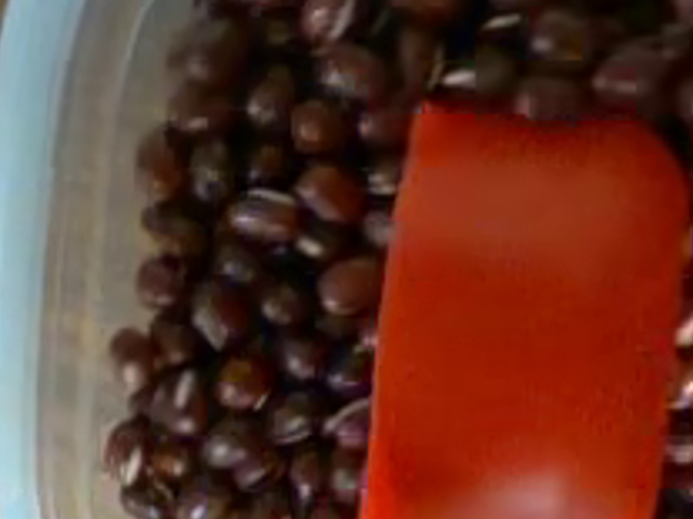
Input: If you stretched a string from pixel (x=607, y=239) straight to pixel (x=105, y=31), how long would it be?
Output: about 5.4 cm
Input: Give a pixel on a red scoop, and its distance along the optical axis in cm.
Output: (x=520, y=343), 9.9 cm
